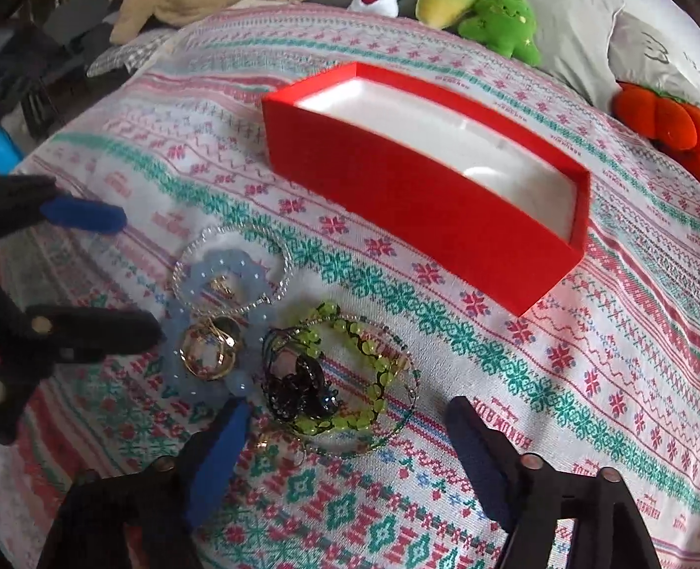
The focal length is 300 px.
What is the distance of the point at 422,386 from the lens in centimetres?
12.0

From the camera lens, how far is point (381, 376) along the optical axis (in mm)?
118

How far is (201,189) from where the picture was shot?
0.580 feet

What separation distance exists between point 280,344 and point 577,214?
162 millimetres

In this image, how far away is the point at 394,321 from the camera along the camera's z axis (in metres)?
0.135

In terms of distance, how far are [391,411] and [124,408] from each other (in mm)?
120

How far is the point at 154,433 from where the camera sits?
3.83 inches

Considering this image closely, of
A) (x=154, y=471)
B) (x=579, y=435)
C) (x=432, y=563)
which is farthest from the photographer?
(x=579, y=435)

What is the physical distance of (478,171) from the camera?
0.150 metres

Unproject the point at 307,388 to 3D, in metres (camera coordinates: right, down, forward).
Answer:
(-0.015, 0.037, 0.103)

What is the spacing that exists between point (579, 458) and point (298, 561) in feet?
0.454

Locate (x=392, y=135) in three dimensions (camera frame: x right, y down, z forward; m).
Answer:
(0.024, -0.086, 0.158)

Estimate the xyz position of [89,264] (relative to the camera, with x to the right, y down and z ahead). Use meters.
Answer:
(-0.164, -0.019, 0.140)

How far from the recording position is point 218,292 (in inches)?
5.53

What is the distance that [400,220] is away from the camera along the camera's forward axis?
0.500 feet

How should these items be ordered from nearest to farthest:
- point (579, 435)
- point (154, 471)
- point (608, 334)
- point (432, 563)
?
point (154, 471) < point (432, 563) < point (579, 435) < point (608, 334)

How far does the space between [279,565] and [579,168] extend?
24.7 centimetres

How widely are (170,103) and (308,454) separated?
0.321m

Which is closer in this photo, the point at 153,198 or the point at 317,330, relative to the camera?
the point at 317,330

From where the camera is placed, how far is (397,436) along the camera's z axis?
0.109m

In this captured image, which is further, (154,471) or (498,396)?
(498,396)

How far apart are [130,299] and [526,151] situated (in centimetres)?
24.5

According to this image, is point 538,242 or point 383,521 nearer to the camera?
point 383,521
